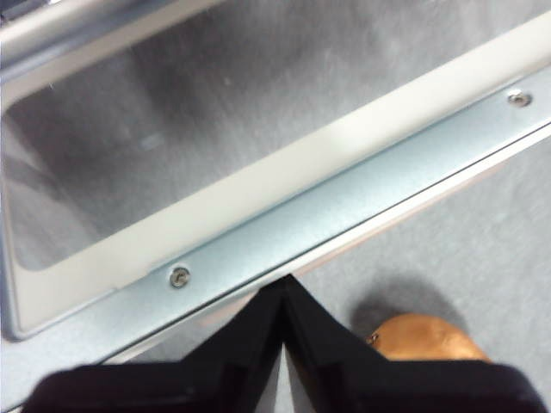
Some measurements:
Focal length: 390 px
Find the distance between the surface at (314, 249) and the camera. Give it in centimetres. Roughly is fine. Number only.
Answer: 12
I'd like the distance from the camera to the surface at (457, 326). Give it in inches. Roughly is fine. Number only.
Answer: 11
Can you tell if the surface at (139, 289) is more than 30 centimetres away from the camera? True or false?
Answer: false
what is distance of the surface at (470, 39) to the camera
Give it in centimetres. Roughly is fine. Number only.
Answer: 26
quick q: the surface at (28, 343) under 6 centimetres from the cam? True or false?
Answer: false
